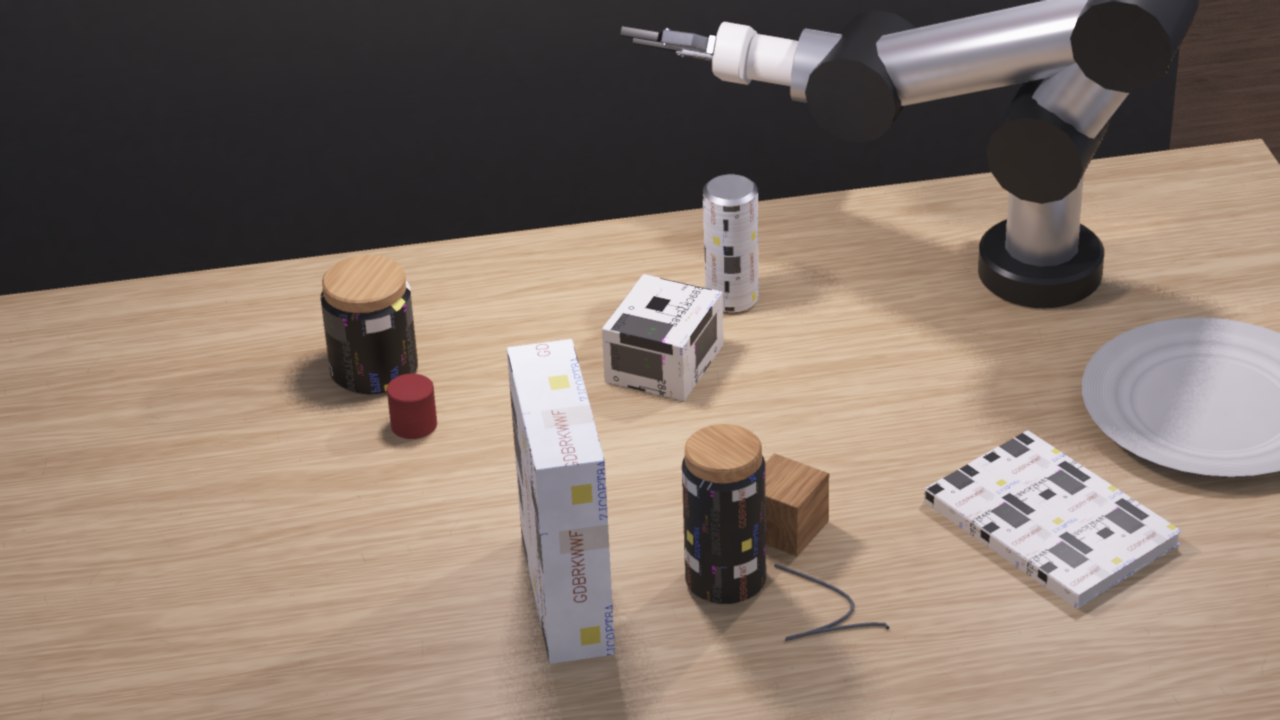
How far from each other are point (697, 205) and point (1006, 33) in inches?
27.11

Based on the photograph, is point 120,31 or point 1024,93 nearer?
point 1024,93

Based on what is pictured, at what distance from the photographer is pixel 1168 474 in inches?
94.42

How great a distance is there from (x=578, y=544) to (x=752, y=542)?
0.555 ft

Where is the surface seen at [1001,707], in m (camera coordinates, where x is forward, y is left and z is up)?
(2.165, -0.296, -0.284)

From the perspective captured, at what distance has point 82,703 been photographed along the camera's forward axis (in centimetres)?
220.6

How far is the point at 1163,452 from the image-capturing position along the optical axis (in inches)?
94.65

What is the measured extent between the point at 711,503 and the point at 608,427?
0.30 m

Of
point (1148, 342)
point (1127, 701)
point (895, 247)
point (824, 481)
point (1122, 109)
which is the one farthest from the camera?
point (1122, 109)

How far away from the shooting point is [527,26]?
293.9 centimetres

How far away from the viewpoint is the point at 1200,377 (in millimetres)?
2506

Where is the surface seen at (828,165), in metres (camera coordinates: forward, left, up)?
(3.117, -0.222, 0.229)

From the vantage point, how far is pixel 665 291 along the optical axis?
2.54 meters

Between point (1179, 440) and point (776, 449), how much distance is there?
1.212ft

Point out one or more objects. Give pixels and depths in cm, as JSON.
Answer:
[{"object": "plate", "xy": [1191, 395], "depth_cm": 248.4}, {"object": "box", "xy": [663, 337], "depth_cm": 248.5}]

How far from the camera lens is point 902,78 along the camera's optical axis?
2.58 meters

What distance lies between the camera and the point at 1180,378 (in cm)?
250.6

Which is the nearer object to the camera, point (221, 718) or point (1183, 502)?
point (221, 718)
